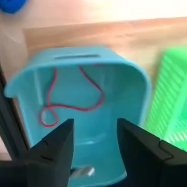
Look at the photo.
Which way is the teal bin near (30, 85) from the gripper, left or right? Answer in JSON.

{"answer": "left"}

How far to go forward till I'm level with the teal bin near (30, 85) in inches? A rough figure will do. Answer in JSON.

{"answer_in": 2}

